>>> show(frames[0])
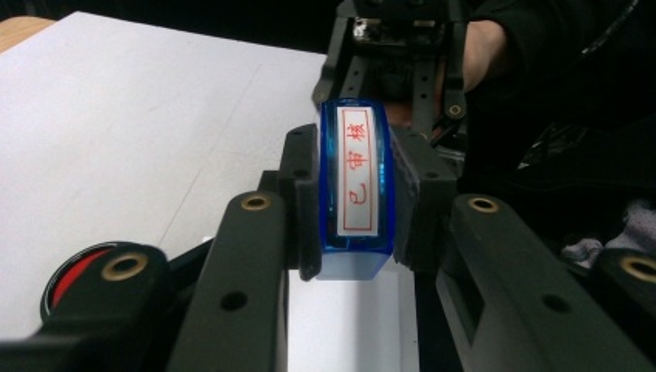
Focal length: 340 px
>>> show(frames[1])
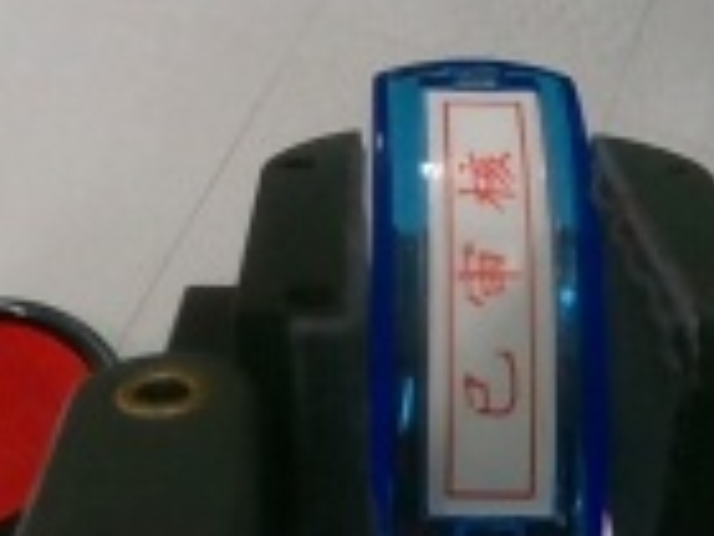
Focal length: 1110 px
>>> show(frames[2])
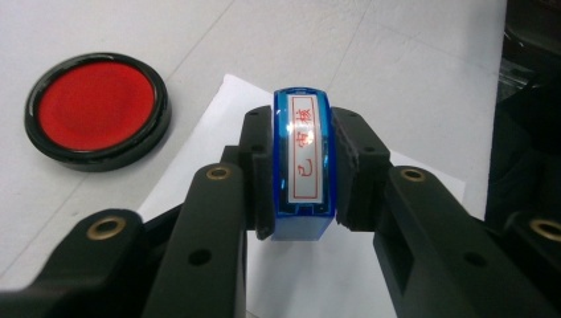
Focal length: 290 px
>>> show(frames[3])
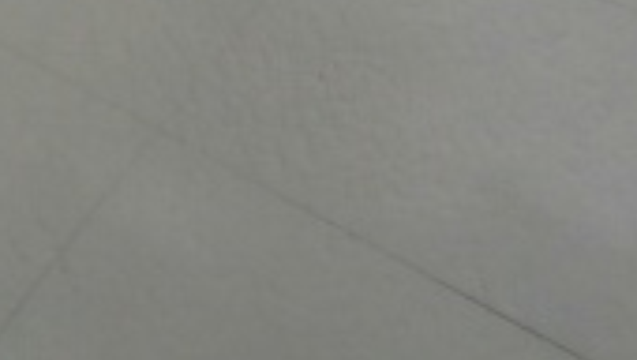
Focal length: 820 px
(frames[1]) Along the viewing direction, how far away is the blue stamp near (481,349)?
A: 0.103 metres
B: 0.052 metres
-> A
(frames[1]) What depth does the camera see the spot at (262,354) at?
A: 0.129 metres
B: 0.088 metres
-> B
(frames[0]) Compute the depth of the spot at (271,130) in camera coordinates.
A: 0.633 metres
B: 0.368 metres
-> B
